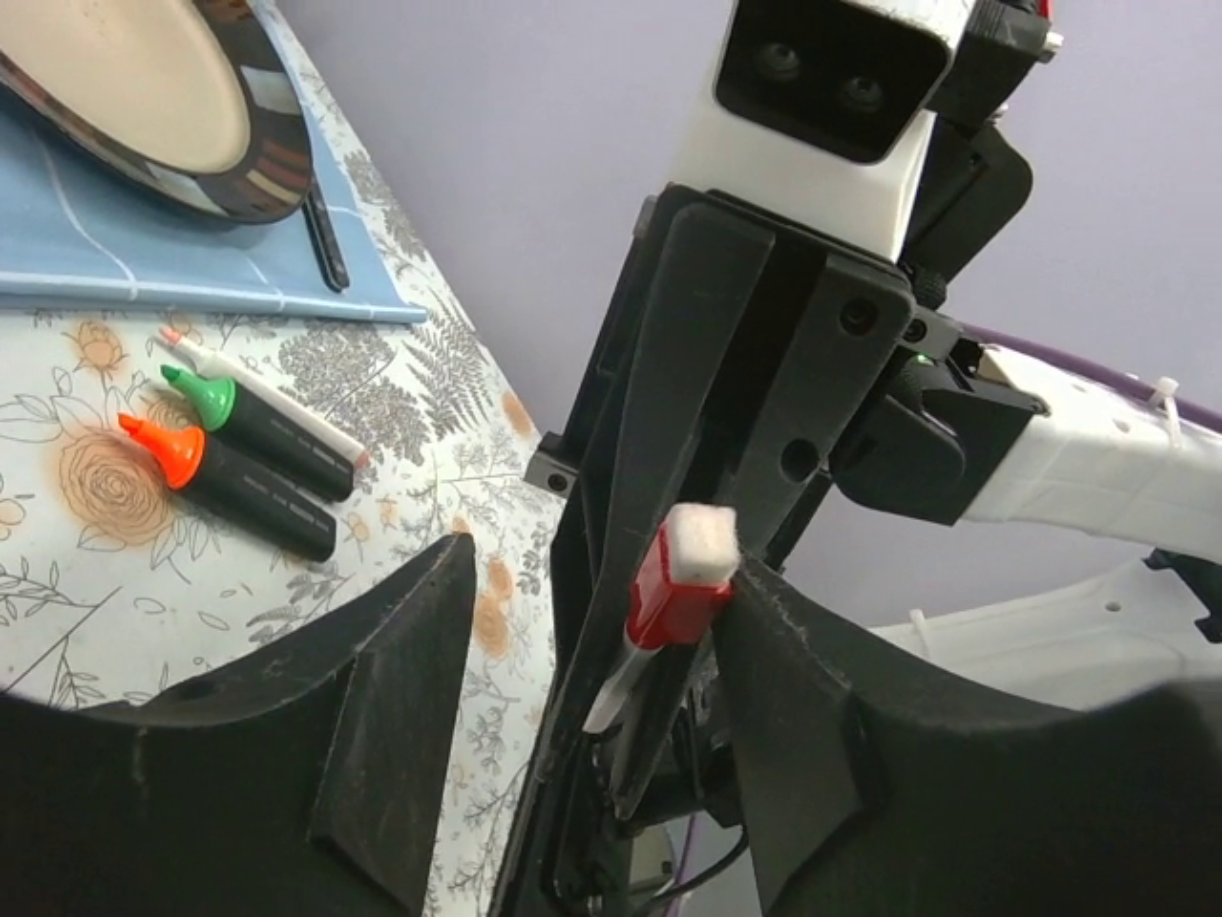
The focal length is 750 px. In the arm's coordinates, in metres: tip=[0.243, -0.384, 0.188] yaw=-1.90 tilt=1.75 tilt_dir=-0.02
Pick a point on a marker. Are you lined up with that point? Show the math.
Marker: at (214, 476)
Where the gripper would land if lowered straight down: (39, 820)
Error right in the picture ≈ -0.030 m, ignoring height (the point only appears right of the landing spot because of the viewpoint)
Error up in the picture ≈ 0.115 m
Picture right, in the arm's axes = (cos(yaw), sin(yaw)) = (cos(-1.90), sin(-1.90)) = (-0.323, -0.946)
Picture up, in the arm's axes = (-sin(yaw), cos(yaw)) = (0.946, -0.323)
Move = error right · picture right + error up · picture up = -0.030 · (-0.323, -0.946) + 0.115 · (0.946, -0.323) = (0.118, -0.009) m
New position = tip + move = (0.243, -0.384) + (0.118, -0.009) = (0.361, -0.393) m
Distance to move = √(0.118² + (-0.009)²) = 0.118 m
Lined up (within 0.02 m)? 0.118 ≥ 0.02, so no
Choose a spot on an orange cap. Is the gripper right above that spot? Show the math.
Orange cap: at (176, 449)
Where the gripper would land if lowered straight down: (39, 820)
Error right in the picture ≈ -0.046 m, ignoring height (the point only appears right of the landing spot because of the viewpoint)
Error up in the picture ≈ 0.112 m
Picture right, in the arm's axes = (cos(yaw), sin(yaw)) = (cos(-1.90), sin(-1.90)) = (-0.323, -0.946)
Picture up, in the arm's axes = (-sin(yaw), cos(yaw)) = (0.946, -0.323)
Move = error right · picture right + error up · picture up = -0.046 · (-0.323, -0.946) + 0.112 · (0.946, -0.323) = (0.121, 0.007) m
New position = tip + move = (0.243, -0.384) + (0.121, 0.007) = (0.364, -0.377) m
Distance to move = √(0.121² + 0.007²) = 0.121 m
Lined up (within 0.02 m)? 0.121 ≥ 0.02, so no
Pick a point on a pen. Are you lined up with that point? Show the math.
Pen: at (205, 362)
Where the gripper would land if lowered straight down: (39, 820)
Error right in the picture ≈ -0.061 m, ignoring height (the point only appears right of the landing spot because of the viewpoint)
Error up in the picture ≈ 0.163 m
Picture right, in the arm's axes = (cos(yaw), sin(yaw)) = (cos(-1.90), sin(-1.90)) = (-0.323, -0.946)
Picture up, in the arm's axes = (-sin(yaw), cos(yaw)) = (0.946, -0.323)
Move = error right · picture right + error up · picture up = -0.061 · (-0.323, -0.946) + 0.163 · (0.946, -0.323) = (0.174, 0.005) m
New position = tip + move = (0.243, -0.384) + (0.174, 0.005) = (0.417, -0.379) m
Distance to move = √(0.174² + 0.005²) = 0.174 m
Lined up (within 0.02 m)? 0.174 ≥ 0.02, so no
